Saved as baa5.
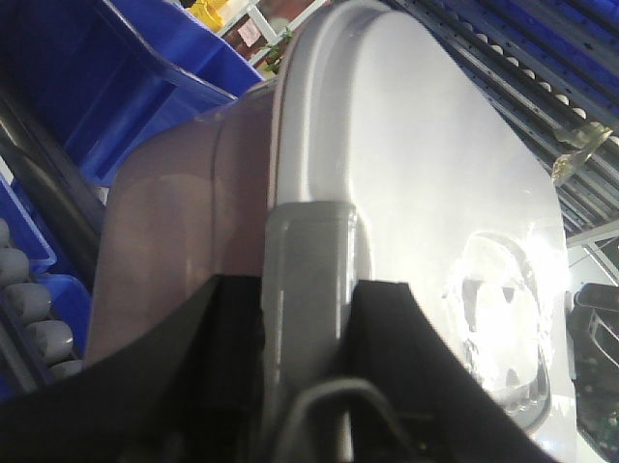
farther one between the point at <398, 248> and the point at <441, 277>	The point at <441, 277>
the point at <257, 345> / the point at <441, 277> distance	0.09 m
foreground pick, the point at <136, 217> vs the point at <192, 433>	The point at <192, 433>
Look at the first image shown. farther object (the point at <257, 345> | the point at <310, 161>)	The point at <310, 161>
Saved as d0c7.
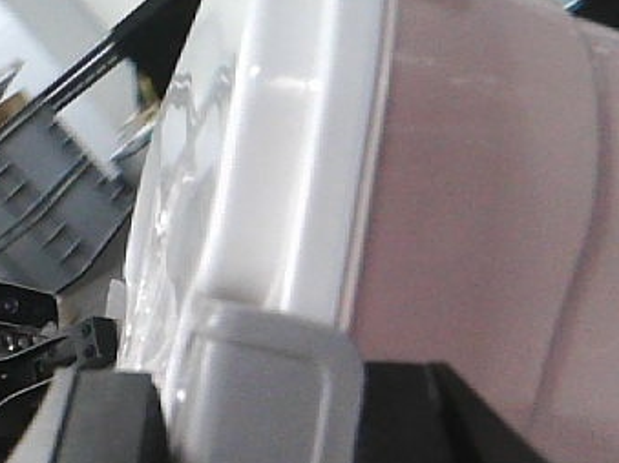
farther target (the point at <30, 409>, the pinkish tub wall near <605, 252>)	The point at <30, 409>
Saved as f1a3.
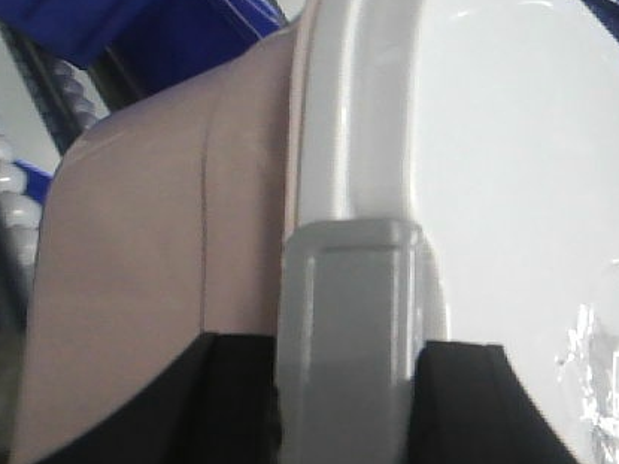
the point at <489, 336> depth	0.16 m
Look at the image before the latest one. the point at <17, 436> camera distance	0.45 m
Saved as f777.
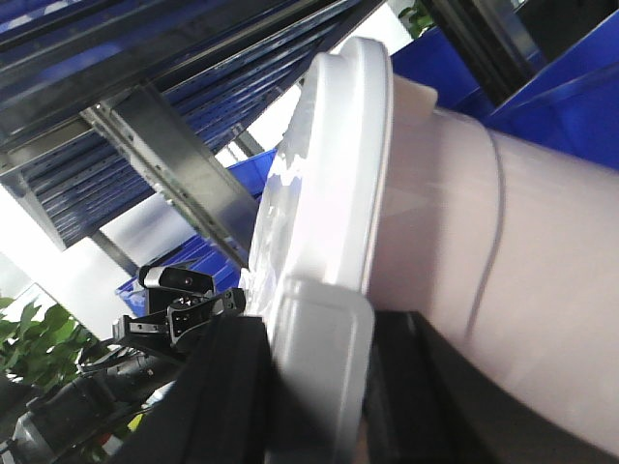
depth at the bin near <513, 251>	0.12 m
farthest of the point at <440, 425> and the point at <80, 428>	The point at <80, 428>
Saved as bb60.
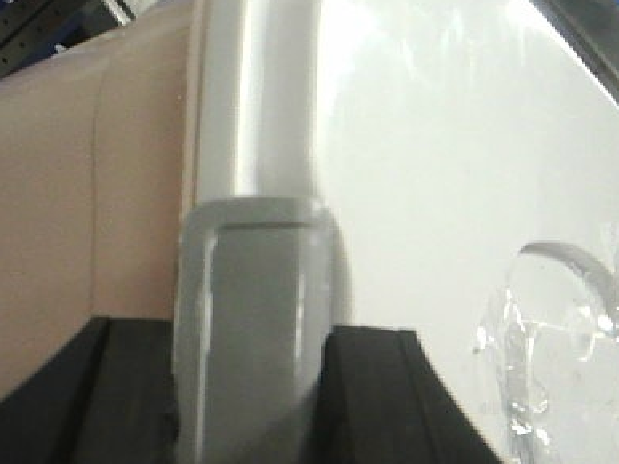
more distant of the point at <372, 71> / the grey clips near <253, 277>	The point at <372, 71>
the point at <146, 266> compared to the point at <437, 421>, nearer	The point at <437, 421>
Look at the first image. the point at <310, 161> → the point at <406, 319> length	0.05 m
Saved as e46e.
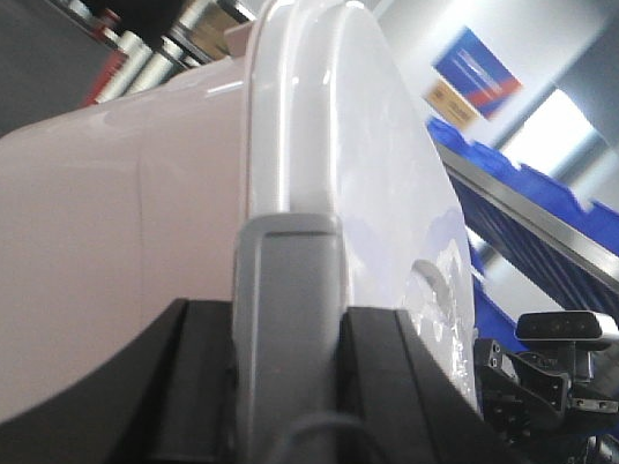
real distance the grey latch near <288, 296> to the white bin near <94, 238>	0.10 m
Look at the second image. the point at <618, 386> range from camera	0.15 m
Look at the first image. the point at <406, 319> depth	0.10 m
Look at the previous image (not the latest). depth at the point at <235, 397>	0.10 m
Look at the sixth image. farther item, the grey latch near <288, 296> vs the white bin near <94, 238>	The white bin
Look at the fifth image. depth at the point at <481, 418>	0.18 m
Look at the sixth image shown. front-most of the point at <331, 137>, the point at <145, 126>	The point at <331, 137>
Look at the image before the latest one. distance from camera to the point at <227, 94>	0.12 m
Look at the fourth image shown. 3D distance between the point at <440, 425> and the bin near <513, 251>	0.06 m
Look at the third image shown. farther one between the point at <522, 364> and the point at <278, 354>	The point at <522, 364>
